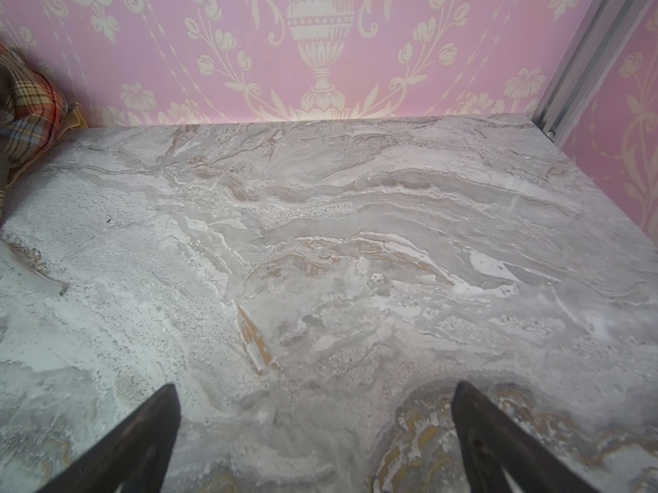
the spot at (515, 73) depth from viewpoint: 380 mm
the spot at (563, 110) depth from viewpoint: 392 mm
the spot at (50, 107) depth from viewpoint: 314 mm
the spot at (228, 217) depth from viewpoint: 265 mm
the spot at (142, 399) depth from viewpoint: 164 mm
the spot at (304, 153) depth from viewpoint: 335 mm
